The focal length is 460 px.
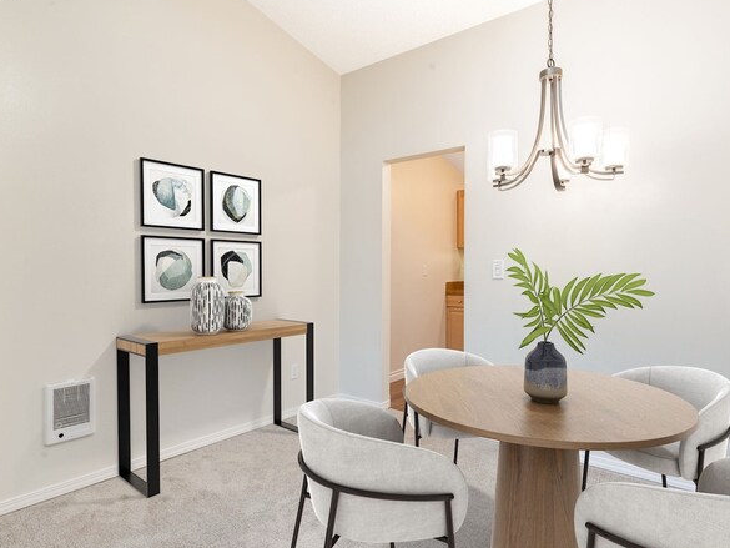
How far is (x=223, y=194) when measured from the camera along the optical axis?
3.03 m

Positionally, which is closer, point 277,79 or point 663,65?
point 663,65

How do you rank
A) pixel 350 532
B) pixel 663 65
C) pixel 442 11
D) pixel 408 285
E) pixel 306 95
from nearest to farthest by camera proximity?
pixel 350 532
pixel 663 65
pixel 442 11
pixel 306 95
pixel 408 285

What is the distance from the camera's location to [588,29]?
2718 mm

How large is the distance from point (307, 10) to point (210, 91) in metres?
0.91

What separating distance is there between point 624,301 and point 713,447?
0.70 meters

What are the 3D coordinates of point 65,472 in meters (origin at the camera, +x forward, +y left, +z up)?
(2.33, 1.52, -1.01)

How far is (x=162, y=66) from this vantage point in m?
2.74

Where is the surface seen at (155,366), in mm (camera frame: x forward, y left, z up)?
(2283, 1040, -459)

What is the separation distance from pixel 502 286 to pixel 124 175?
2371mm

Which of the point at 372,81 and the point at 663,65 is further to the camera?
the point at 372,81

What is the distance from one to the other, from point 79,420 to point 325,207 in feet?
7.39

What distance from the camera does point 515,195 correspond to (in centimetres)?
299

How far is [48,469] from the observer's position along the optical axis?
227cm

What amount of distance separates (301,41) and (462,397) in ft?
10.1

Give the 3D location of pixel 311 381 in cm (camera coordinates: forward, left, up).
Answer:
(311, 36, -73)

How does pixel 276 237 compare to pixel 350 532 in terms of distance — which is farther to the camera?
pixel 276 237

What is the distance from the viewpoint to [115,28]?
2.53 metres

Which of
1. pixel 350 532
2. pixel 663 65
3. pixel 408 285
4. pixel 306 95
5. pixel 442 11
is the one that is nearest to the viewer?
pixel 350 532

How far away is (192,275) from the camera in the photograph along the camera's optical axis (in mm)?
2872

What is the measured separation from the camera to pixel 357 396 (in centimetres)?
384

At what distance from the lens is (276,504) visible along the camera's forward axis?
220 centimetres

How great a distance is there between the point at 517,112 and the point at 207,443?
291 centimetres
